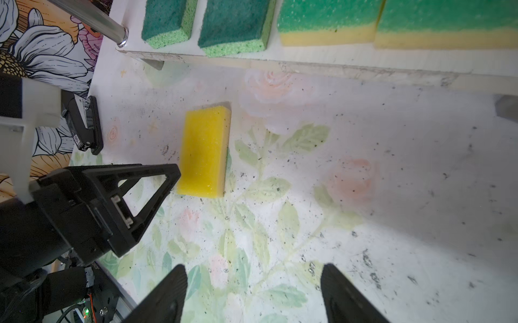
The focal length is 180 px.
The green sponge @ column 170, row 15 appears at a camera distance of 20 cm.
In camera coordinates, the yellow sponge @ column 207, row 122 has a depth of 25 cm.
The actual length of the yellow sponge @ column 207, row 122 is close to 11 cm.
